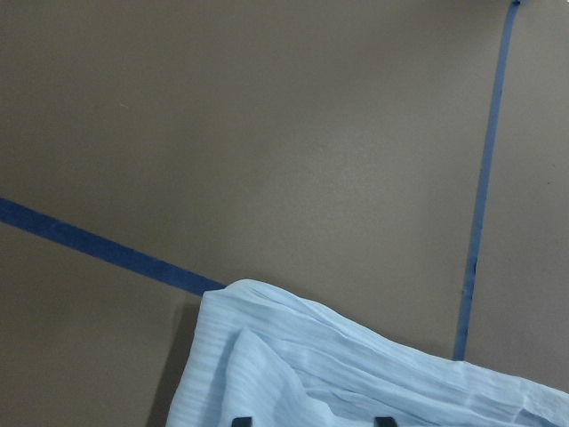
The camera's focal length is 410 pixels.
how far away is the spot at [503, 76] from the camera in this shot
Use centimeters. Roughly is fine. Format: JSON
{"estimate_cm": 35}
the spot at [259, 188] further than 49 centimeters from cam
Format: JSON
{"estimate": false}
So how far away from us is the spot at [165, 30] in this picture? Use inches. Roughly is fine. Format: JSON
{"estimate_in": 9}
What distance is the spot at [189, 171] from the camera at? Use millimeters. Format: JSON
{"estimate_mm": 224}
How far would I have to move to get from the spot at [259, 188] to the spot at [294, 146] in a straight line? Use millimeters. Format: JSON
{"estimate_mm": 37}
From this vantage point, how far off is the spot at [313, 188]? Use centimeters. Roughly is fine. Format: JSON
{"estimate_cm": 25}
